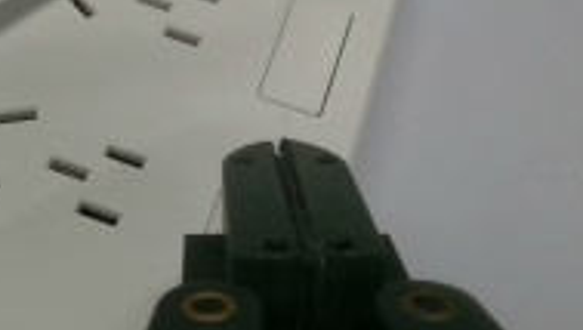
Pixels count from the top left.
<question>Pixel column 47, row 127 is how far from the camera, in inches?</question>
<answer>5.0 in.</answer>
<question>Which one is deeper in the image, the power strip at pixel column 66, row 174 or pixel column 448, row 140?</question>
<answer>pixel column 448, row 140</answer>
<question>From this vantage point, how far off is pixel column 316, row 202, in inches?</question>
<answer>Estimated at 3.5 in.</answer>
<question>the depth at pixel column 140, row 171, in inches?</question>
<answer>The camera is 5.0 in from pixel column 140, row 171.</answer>
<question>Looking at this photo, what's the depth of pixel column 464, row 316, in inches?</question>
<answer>The depth is 2.9 in.</answer>
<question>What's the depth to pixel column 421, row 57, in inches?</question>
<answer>Maybe 7.2 in.</answer>
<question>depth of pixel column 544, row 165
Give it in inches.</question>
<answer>Its depth is about 6.9 in.</answer>
